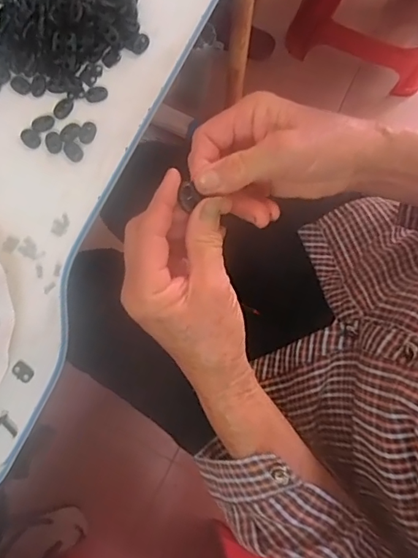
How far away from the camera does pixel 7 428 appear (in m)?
0.407

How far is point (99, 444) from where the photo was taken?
106.8 cm

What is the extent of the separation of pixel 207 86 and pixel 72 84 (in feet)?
2.454

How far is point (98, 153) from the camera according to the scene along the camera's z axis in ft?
1.433

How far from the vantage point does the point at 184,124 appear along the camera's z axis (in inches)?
42.13

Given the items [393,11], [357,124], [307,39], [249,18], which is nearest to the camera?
[357,124]

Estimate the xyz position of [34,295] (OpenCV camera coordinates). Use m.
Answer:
(-0.161, 0.013, 0.420)

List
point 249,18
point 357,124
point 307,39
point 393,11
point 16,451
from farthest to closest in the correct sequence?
point 393,11 > point 307,39 > point 249,18 > point 16,451 > point 357,124

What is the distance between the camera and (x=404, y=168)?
0.343 m

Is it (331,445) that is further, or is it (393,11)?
(393,11)

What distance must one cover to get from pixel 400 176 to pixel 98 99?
0.922ft

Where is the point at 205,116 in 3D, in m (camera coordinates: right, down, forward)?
(-0.014, -0.416, 1.154)

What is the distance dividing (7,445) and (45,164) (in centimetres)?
25.4

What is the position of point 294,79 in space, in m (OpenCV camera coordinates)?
(0.215, -0.523, 1.201)

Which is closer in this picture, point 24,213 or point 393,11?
point 24,213

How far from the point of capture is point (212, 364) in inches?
12.12

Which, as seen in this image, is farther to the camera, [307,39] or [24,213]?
[307,39]

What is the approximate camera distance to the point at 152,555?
1056 mm

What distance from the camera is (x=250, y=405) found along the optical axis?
33.2 centimetres

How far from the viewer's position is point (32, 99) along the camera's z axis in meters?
0.433

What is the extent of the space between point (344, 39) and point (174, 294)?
96.4 centimetres

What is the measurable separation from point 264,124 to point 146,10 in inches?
9.53

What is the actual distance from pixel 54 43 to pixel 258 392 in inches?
14.34
